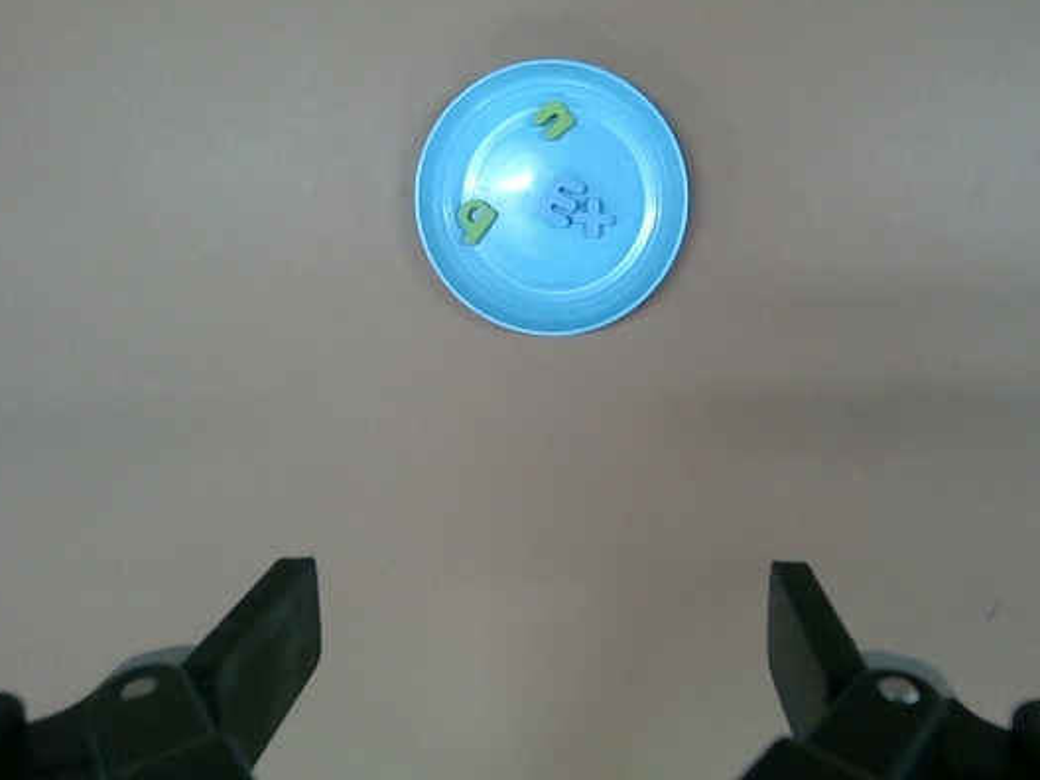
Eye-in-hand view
Input: I'm about to grab the blue plate. How wide is it? Tell me briefly.
Output: Maybe 201 mm.
